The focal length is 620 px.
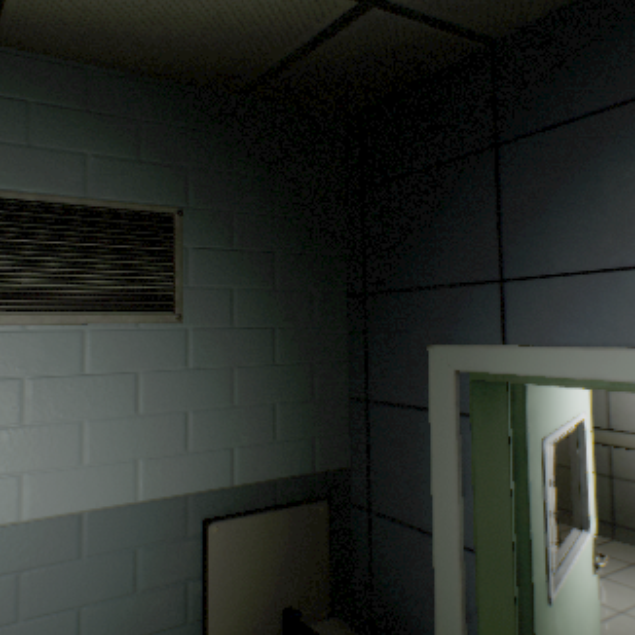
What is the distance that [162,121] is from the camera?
8.28 feet

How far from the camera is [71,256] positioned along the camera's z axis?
232 cm

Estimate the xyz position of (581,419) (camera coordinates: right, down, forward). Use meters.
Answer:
(1.43, 0.54, 3.36)

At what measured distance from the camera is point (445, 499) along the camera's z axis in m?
2.41

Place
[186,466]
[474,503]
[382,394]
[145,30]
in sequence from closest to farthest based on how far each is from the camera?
[145,30] < [474,503] < [186,466] < [382,394]

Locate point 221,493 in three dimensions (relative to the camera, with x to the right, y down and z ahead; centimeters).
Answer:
(-39, 72, 264)

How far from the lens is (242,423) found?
269 cm

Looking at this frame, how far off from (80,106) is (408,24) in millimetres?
1260

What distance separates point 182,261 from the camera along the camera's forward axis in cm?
255

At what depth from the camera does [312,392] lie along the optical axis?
288 cm

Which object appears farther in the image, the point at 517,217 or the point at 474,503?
the point at 474,503

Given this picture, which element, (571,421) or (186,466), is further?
(571,421)

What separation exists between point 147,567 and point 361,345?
126cm

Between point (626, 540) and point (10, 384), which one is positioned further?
point (626, 540)

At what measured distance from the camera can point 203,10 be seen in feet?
6.44

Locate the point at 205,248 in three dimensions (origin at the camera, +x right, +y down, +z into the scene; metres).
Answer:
(-0.47, -0.30, 2.61)

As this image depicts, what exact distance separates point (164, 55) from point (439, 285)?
4.48ft

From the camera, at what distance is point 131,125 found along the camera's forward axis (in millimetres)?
2455

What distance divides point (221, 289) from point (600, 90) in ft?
5.28

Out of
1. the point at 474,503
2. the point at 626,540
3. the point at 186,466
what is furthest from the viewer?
the point at 626,540

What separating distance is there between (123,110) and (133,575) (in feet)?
5.89

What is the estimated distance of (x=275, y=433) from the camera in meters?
2.77

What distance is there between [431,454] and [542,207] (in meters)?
1.05
